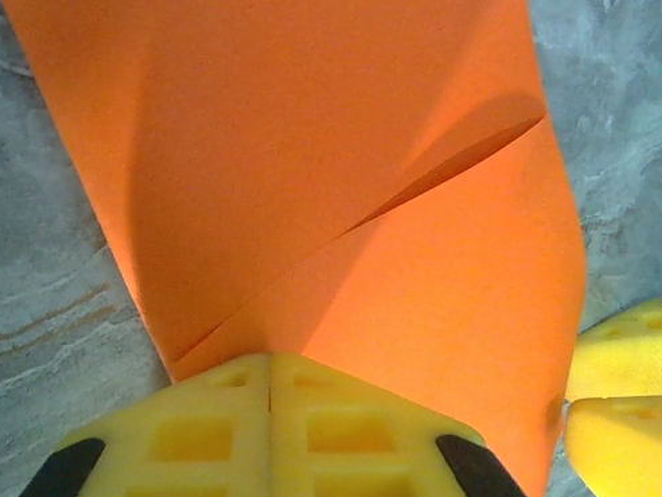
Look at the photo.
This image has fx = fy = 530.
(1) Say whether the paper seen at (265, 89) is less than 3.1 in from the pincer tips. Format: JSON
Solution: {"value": true}
